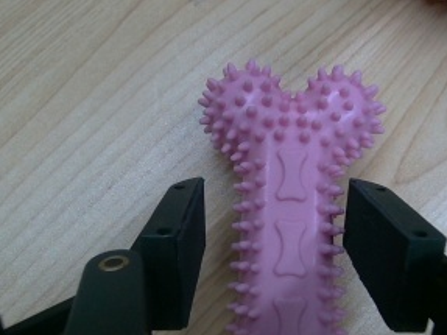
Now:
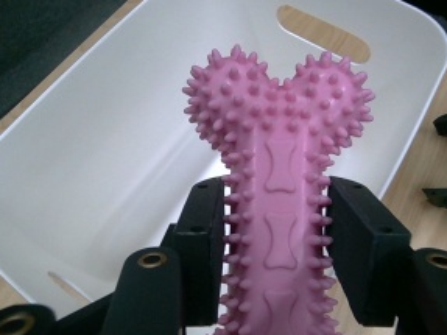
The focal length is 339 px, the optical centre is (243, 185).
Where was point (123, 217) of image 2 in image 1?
out of view
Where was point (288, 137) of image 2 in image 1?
moved
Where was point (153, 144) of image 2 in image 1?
out of view
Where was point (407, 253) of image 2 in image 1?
on the gripper
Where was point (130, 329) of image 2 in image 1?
on the gripper
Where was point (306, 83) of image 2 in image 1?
moved
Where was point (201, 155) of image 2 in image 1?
out of view
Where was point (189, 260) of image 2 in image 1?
on the gripper
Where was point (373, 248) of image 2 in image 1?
on the gripper
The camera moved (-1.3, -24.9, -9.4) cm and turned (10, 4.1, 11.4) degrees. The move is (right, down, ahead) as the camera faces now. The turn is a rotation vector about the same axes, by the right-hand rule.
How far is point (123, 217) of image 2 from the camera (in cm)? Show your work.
Match in image 1: out of view, so can't triangulate
Estimated depth ≈ 30.3 cm
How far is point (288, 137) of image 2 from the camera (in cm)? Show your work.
Match in image 1: it moved, so can't triangulate
Estimated depth ≈ 8.3 cm
